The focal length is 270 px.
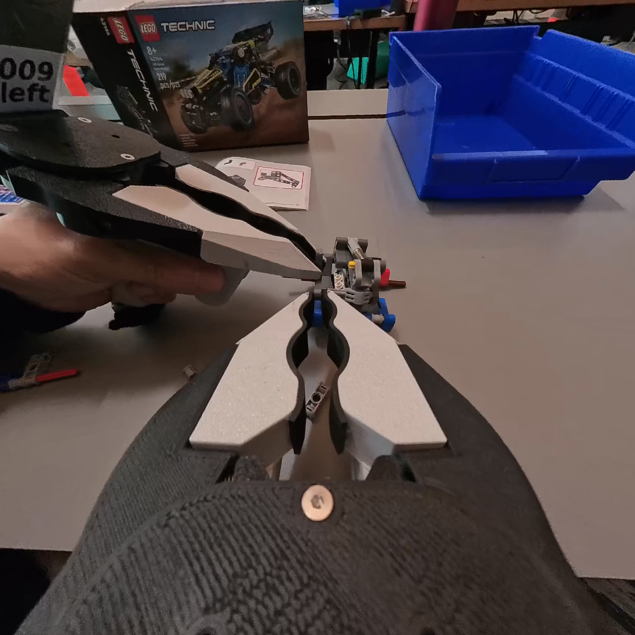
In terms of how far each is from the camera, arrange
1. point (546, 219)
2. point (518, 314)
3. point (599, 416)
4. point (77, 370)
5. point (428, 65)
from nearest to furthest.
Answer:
point (599, 416) → point (77, 370) → point (518, 314) → point (546, 219) → point (428, 65)

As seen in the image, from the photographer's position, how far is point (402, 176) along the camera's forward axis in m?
0.340

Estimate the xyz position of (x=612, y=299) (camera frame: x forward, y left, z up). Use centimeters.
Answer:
(21.1, -23.3, 1.4)

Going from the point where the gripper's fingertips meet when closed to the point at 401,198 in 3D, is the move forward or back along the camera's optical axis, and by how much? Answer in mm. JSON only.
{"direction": "forward", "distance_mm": 156}

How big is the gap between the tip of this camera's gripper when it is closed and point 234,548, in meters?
0.121

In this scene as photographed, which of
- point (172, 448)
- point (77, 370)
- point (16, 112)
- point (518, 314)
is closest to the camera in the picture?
point (172, 448)

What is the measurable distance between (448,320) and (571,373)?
8.0 centimetres

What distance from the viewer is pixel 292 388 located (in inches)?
3.06

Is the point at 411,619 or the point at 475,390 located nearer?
the point at 411,619

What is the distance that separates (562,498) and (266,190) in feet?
1.169

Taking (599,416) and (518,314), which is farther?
(518,314)

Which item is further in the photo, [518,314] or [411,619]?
[518,314]

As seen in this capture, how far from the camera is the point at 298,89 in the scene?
35.5 cm

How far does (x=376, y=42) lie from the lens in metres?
1.362

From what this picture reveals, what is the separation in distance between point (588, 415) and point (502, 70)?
0.520 m

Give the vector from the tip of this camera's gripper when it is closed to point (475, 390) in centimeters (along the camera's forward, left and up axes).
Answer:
(1.8, -10.1, -6.1)

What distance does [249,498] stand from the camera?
0.165 feet

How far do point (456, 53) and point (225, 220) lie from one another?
1.645 feet

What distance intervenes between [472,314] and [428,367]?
149mm

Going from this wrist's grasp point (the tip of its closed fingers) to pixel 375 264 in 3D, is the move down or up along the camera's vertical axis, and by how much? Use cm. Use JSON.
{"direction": "up", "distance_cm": 1.9}

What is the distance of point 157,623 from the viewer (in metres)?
0.037

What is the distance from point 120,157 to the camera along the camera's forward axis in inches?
5.20

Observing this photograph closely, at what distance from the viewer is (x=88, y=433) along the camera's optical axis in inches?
6.33

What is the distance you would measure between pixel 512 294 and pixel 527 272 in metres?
0.036

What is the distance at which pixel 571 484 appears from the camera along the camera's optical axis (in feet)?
0.455

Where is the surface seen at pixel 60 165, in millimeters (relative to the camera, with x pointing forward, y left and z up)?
(111, 107, 63)

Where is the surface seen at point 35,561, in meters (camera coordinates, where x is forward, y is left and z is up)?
(0.130, 0.138, -0.119)
